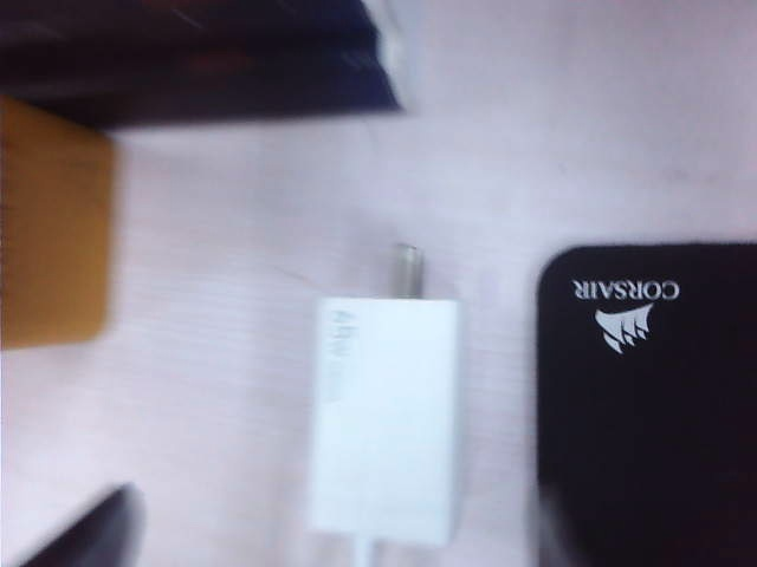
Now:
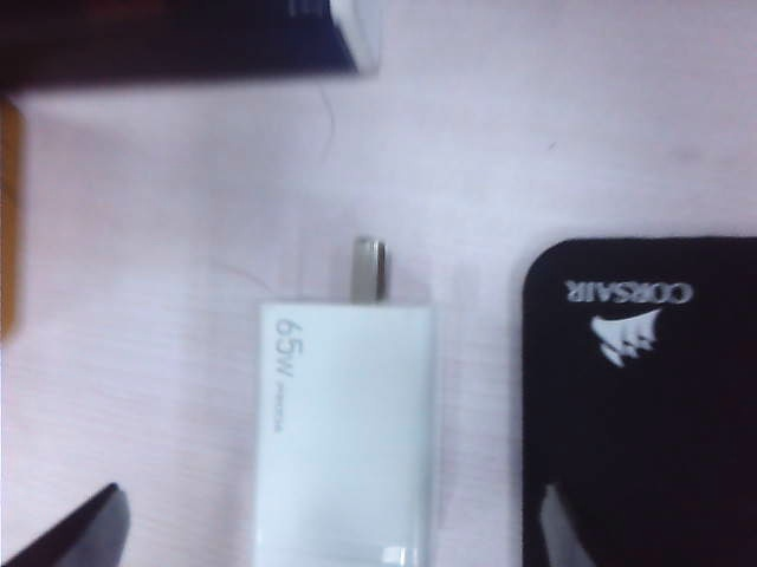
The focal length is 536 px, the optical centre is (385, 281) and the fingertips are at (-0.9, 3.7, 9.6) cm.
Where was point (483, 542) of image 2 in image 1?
[502, 508]
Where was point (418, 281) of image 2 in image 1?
[447, 282]
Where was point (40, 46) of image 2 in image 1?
[139, 92]
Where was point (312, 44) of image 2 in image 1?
[363, 88]
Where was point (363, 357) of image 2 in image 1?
[404, 341]
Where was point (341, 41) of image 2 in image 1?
[387, 86]
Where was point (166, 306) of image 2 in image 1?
[232, 305]
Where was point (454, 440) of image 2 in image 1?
[479, 420]
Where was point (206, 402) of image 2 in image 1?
[267, 387]
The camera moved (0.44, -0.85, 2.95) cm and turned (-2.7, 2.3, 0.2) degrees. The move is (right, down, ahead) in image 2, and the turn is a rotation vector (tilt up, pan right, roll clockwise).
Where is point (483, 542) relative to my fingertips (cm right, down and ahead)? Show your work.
Same point in image 1: (502, 508)
Lens distortion: small
With the camera's turn undone = (502, 508) rotated by (2.7, -2.3, -0.2) degrees = (478, 477)
Disparity in y = 477 - 542 = -65 px
Pixels from centre = 477 - 281 = 196 px
Depth = (focal length * move down - pixels from centre * move ahead) / disparity = (536 * (-0.85) - 196 * 2.95) / (-65) = (-455.6 - 578.2) / (-65) = -1033.8 / (-65) = 15.9 cm
Right of the camera = (x - centre x) * depth / focal length = (483 - 385) * 15.9 / 536 = 2.9 cm
Down from the camera = (y - centre y) * depth / focal length = (542 - 281) * 15.9 / 536 = 7.7 cm
Offset = (right, down, depth) - fingertips = (2.9, 7.7, 15.9) - (-0.9, 3.7, 9.6) = (3.8, 4.0, 6.3) cm
Between the fingers? no
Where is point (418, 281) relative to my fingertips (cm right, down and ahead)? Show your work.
Same point in image 1: (447, 282)
Lens distortion: small
With the camera's turn undone = (447, 282) rotated by (2.7, -2.3, -0.2) degrees = (425, 257)
Disparity in y = 257 - 281 = -24 px
Pixels from centre = 257 - 281 = -24 px
Depth = (focal length * move down - pixels from centre * move ahead) / disparity = (536 * (-0.85) - (-24) * 2.95) / (-24) = (-455.6 - (-70.8)) / (-24) = -384.8 / (-24) = 16.0 cm
Right of the camera = (x - centre x) * depth / focal length = (418 - 385) * 16.0 / 536 = 1.0 cm
Down from the camera = (y - centre y) * depth / focal length = (281 - 281) * 16.0 / 536 = 0.0 cm
Offset = (right, down, depth) - fingertips = (1.0, 0.0, 16.0) - (-0.9, 3.7, 9.6) = (1.9, -3.7, 6.4) cm
Between the fingers? no
